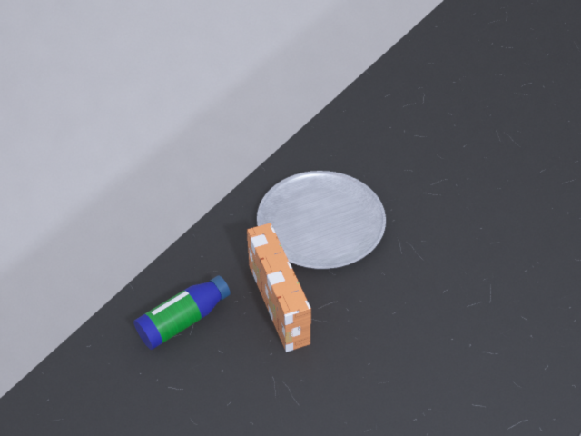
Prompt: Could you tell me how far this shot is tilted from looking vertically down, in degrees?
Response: 41

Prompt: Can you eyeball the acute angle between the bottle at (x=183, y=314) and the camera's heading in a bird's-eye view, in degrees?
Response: 52

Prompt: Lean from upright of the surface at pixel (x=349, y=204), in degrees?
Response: 90

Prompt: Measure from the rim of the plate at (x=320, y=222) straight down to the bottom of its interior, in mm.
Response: 11

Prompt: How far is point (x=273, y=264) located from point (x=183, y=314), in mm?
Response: 130

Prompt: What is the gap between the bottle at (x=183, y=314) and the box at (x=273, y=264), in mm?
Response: 41

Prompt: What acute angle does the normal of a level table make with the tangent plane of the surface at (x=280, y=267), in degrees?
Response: 90

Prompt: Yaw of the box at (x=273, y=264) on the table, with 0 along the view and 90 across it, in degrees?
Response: 20

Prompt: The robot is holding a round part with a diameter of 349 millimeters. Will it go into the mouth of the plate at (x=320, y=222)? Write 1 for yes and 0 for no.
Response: 0

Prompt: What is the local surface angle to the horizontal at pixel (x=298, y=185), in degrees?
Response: 20

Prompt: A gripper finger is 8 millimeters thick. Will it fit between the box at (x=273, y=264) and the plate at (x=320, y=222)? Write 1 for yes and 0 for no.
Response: 0

